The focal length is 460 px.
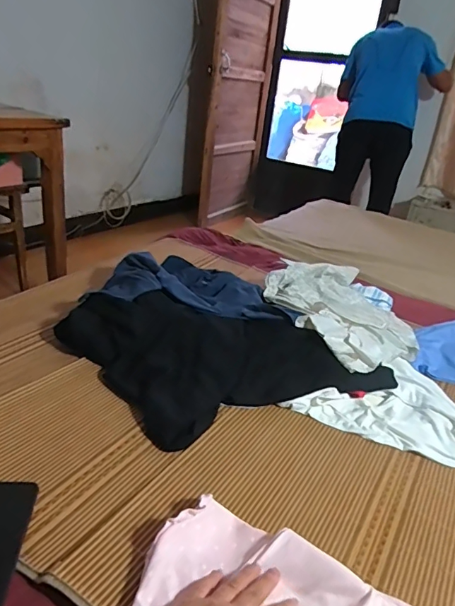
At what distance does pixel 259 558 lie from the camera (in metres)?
0.533

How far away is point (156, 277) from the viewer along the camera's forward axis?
1.015m

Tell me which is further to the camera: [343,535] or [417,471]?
[417,471]

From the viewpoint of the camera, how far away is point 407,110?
258.0 cm

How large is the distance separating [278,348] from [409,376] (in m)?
0.283

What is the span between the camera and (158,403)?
0.745m

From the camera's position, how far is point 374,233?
2.094 metres

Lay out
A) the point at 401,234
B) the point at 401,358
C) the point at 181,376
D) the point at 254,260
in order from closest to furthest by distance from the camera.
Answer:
1. the point at 181,376
2. the point at 401,358
3. the point at 254,260
4. the point at 401,234

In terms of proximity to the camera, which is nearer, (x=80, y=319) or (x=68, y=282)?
(x=80, y=319)

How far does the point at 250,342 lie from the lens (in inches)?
35.48

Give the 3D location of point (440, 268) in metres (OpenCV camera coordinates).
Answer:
(0.808, -0.133, 1.738)

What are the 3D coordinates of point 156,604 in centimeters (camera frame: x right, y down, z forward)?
(-7.3, 31.1, 47.1)

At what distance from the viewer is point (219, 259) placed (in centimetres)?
138.7

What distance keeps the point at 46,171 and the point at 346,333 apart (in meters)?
1.282

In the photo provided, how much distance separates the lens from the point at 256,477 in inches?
26.67

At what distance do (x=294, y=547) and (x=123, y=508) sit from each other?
21.9cm

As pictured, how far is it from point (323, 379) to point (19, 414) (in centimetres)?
51.9

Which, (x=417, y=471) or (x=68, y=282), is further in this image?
(x=68, y=282)

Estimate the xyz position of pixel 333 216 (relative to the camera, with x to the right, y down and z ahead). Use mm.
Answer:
(527, -431, 2283)

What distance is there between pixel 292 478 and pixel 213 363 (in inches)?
9.73

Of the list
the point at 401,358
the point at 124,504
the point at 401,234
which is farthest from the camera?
the point at 401,234

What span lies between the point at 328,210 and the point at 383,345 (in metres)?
1.475

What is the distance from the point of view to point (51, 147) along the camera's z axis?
160.0 cm
